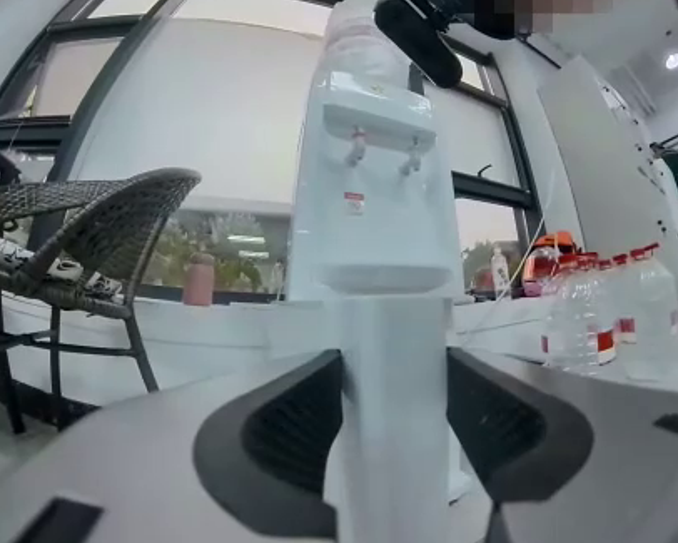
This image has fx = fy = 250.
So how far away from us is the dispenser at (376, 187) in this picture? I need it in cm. 43.5
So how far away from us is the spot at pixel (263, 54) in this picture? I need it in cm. 111.8
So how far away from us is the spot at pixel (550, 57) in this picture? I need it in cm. 136.5
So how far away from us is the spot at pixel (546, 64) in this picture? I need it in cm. 138.5
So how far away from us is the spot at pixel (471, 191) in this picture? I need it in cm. 124.9
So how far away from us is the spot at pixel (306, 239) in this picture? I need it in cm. 36.2
